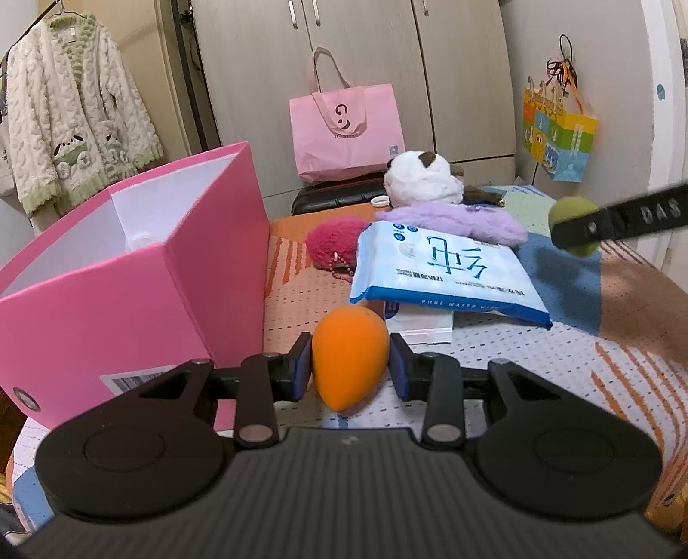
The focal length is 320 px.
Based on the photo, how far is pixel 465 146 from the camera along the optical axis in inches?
41.03

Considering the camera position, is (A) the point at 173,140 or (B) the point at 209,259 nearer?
(B) the point at 209,259

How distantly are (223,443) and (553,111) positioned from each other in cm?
93.0

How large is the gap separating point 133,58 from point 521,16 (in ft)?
4.627

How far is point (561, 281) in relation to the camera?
0.688ft

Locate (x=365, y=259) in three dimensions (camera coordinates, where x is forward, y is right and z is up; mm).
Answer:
(195, 11, 4)

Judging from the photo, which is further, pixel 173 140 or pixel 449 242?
pixel 173 140

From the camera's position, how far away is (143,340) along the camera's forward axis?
11.0 centimetres

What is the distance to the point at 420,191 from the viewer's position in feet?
0.992

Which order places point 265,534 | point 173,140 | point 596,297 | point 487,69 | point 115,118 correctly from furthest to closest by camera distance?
point 173,140 > point 487,69 > point 115,118 > point 596,297 > point 265,534

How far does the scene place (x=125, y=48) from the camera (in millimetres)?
778

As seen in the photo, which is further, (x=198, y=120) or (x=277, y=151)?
(x=277, y=151)

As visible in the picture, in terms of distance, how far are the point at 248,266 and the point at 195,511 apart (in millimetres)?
199

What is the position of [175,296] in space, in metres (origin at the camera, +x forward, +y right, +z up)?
(0.105, -0.063, -0.011)

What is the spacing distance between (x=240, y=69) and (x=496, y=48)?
883mm

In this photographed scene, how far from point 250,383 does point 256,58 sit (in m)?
1.037

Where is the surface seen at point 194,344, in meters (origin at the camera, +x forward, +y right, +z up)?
(0.116, -0.062, -0.031)

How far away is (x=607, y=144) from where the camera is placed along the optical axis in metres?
0.564

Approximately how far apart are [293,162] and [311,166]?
0.159 metres

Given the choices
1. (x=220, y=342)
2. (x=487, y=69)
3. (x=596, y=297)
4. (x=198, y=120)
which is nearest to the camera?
(x=220, y=342)

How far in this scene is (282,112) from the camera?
92.1 cm

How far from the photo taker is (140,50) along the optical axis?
800 millimetres

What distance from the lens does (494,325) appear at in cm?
18.9
